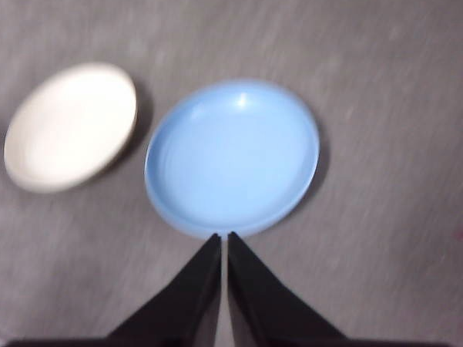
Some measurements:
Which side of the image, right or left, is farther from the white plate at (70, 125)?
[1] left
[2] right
[2] right
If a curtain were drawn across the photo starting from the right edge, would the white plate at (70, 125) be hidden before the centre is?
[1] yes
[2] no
[2] no
